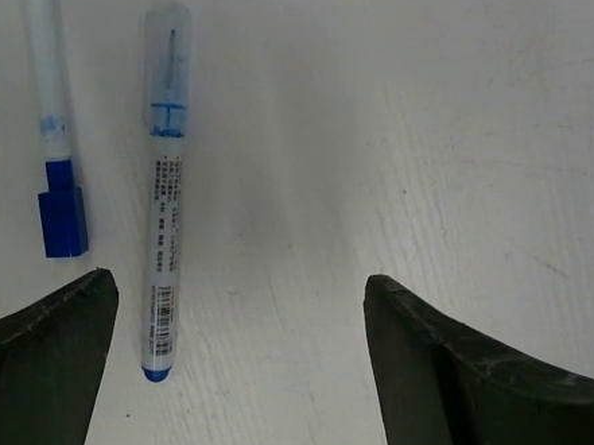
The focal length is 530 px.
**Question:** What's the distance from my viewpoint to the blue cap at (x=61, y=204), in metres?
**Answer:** Depth: 0.184 metres.

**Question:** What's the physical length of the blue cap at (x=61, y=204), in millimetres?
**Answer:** Looks like 33 millimetres.

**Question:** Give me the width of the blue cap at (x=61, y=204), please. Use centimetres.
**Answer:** 1.4 centimetres

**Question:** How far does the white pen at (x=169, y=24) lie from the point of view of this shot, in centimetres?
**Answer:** It's about 17.9 centimetres away.

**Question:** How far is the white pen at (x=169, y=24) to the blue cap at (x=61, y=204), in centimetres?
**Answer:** It comes to 7.2 centimetres.

